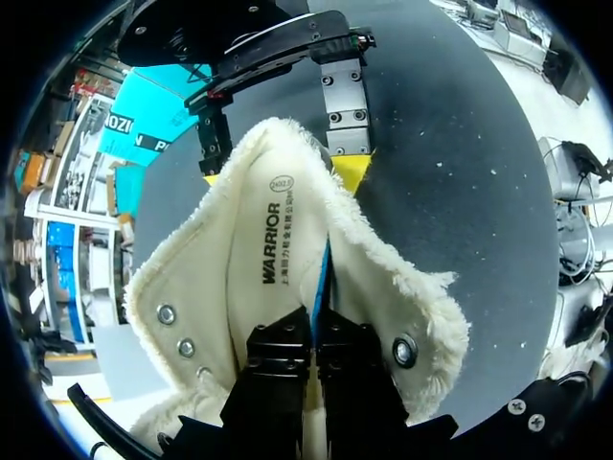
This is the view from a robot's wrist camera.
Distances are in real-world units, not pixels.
Measured point to point, pixel [433, 83] and pixel [446, 261] are 6 inches apart.
Of pixel [433, 83] and pixel [190, 211], the one with the larger depth is pixel [190, 211].
Along the camera's viewing axis, pixel [265, 247] is 4 inches out.
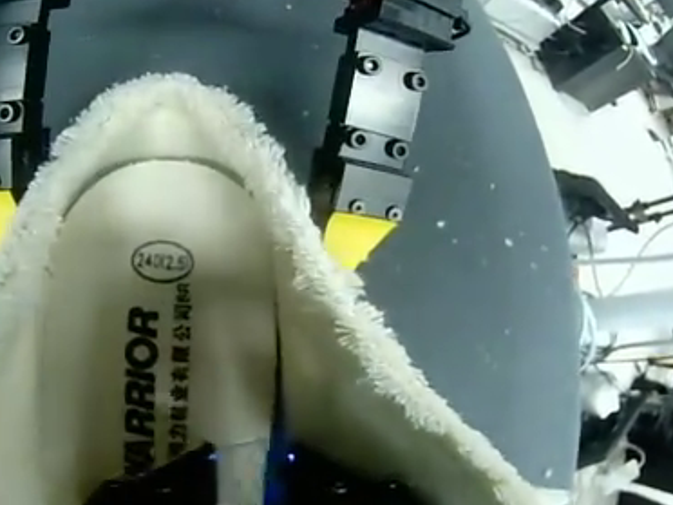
Measured point to point, pixel [324, 299] and pixel [290, 362] are 1 inch apart.
Of the insole at [160, 343] and pixel [494, 120], the one with the larger depth is pixel [494, 120].
Along the camera's viewing axis, pixel [324, 299] is 3 inches out.
